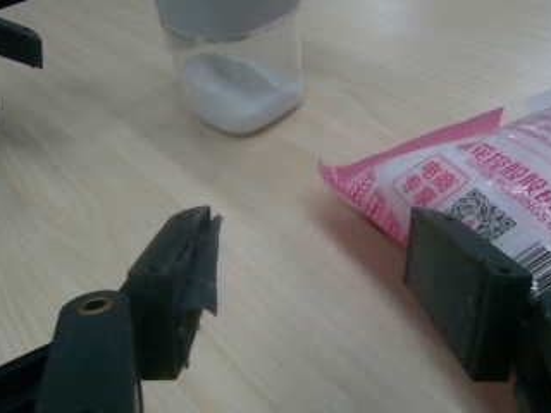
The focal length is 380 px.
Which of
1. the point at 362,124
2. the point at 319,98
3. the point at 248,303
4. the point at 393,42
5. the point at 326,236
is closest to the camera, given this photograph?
the point at 248,303

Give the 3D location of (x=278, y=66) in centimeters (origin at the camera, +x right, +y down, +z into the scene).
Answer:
(0.2, -8.6, 23.0)

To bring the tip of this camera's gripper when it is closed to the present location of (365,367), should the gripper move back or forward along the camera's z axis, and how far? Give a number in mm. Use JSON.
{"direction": "forward", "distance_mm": 36}

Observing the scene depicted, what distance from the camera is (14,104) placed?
308 mm

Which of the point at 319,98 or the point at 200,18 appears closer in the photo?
the point at 200,18

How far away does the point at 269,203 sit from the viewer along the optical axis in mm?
209

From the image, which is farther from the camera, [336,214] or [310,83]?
[310,83]

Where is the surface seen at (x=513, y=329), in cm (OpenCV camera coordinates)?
(4.0, 2.1, 6.3)

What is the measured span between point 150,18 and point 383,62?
25.5 centimetres

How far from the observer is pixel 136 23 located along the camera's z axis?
39.0cm

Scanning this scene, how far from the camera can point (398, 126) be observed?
244 millimetres

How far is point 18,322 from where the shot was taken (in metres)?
0.175

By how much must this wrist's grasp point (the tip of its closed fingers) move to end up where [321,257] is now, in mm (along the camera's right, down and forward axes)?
(14, 18, 71)

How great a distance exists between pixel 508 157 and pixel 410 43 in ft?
0.684

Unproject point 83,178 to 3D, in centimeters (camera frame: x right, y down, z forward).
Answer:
(-12.2, -1.8, 23.8)

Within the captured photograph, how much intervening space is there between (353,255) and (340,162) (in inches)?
2.61

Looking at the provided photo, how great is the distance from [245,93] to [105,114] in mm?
122

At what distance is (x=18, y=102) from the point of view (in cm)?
31.1

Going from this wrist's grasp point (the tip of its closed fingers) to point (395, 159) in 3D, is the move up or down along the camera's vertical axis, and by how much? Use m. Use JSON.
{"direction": "up", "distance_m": 0.029}

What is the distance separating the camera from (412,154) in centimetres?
17.3

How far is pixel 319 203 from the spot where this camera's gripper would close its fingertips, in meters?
0.095

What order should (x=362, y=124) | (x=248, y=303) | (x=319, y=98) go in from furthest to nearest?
(x=319, y=98), (x=362, y=124), (x=248, y=303)

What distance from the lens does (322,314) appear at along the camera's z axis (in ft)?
0.540

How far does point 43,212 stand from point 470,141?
0.761 ft

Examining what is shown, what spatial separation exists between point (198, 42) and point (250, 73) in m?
0.035

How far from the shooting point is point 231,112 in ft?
0.781
